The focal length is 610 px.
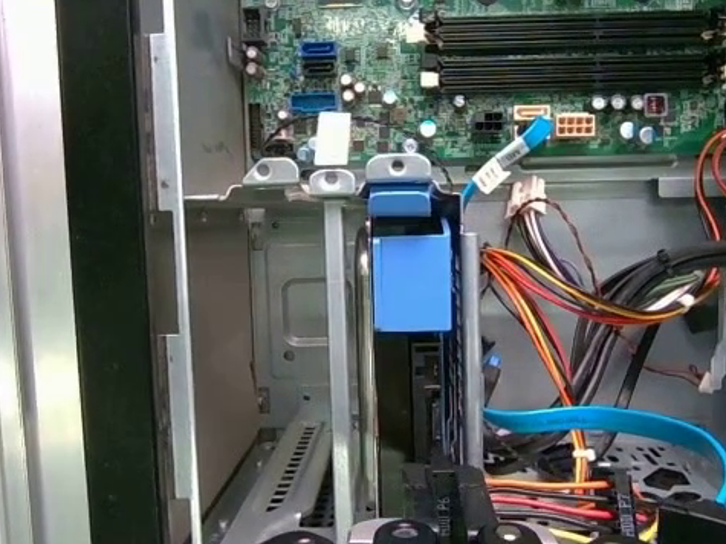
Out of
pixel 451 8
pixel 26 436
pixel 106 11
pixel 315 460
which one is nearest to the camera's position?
pixel 106 11

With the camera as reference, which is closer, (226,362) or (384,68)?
(226,362)

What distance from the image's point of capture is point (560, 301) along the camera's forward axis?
0.249 metres

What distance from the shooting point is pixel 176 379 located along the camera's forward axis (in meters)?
0.161

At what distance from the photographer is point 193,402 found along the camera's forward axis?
16.3cm

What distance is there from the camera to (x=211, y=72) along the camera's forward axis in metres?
0.263

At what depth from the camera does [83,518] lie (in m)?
0.353

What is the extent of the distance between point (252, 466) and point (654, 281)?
0.643ft

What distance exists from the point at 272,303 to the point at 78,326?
17.3 centimetres

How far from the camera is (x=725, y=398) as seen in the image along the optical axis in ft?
1.016

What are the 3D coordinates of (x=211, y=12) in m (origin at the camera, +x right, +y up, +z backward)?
(-0.065, 0.112, -0.261)

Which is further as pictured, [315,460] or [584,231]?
[584,231]

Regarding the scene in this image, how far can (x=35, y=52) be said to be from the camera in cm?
32.9

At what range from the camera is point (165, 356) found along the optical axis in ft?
0.525

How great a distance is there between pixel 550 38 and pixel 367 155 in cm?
10.5

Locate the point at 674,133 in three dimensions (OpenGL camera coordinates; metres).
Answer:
(0.154, 0.068, -0.288)

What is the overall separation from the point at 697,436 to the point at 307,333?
0.667 feet
